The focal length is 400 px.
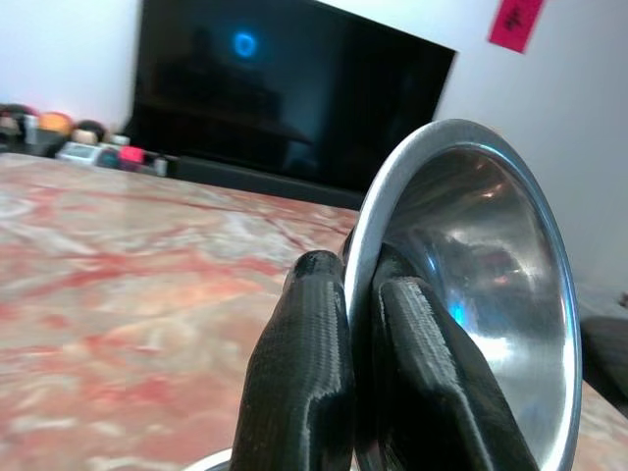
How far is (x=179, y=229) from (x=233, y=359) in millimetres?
311

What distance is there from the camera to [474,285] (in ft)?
0.552

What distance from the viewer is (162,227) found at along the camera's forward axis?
63.1cm

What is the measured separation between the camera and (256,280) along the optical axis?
549mm

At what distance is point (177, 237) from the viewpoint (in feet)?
1.988

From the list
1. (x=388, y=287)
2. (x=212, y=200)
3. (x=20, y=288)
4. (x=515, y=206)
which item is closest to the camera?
(x=388, y=287)

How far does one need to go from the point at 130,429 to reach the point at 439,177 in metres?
0.295

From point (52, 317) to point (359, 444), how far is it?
41.0 cm

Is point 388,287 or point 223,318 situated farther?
point 223,318

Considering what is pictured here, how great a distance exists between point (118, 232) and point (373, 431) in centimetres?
59.0

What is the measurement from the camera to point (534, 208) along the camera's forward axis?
155 millimetres

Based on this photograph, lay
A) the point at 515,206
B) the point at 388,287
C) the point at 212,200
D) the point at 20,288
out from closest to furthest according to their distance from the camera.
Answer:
the point at 388,287 → the point at 515,206 → the point at 20,288 → the point at 212,200

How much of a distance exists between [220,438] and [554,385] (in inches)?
9.85

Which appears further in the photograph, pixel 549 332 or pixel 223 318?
pixel 223 318

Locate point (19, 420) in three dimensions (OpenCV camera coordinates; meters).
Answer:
(-0.213, 0.130, 0.284)

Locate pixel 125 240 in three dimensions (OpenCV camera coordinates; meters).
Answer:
(-0.271, 0.004, 0.560)

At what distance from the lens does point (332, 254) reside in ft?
0.292

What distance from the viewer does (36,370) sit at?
1.065 ft

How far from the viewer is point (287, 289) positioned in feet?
0.245

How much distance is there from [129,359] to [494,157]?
0.352m

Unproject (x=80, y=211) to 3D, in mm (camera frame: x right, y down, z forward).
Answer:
(-365, -41, 612)

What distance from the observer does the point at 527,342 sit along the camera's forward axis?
16.3 centimetres

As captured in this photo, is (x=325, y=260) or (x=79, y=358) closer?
(x=325, y=260)
